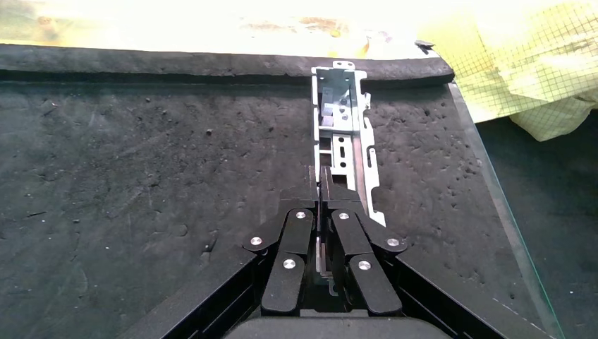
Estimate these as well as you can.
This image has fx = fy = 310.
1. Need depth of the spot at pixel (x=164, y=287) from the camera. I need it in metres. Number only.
0.144
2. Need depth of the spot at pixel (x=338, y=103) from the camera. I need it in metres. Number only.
0.192
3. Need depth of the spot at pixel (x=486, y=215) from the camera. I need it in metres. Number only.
0.187
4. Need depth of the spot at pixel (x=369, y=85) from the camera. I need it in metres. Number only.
0.221
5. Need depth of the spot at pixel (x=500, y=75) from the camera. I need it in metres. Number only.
0.315
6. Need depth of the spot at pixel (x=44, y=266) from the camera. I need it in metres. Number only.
0.140
